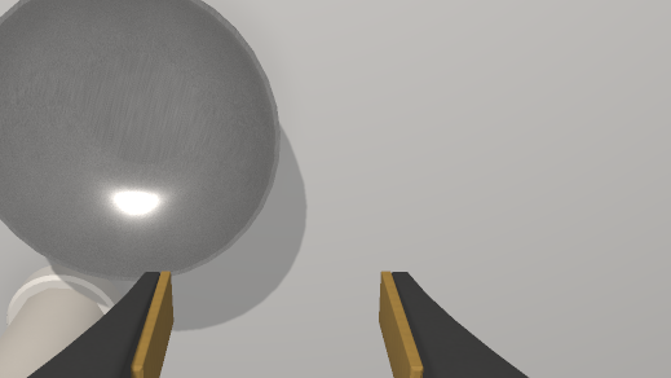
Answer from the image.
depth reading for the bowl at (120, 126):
19.0 in.
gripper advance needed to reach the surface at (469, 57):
13.2 in.
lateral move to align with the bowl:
Left 4.3 in.
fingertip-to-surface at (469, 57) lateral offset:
Right 5.2 in.
